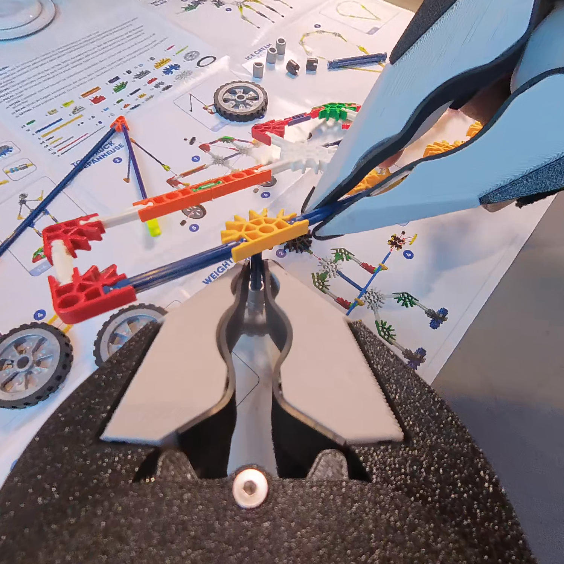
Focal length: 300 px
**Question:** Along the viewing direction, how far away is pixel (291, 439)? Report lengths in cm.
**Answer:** 7.2 cm

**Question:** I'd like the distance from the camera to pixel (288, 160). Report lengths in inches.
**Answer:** 8.5 in

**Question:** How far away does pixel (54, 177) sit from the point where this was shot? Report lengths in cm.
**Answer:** 21.2 cm

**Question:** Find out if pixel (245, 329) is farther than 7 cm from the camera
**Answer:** yep

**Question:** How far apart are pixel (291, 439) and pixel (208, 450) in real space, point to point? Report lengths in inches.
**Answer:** 0.8 in

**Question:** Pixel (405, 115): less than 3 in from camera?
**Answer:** nope

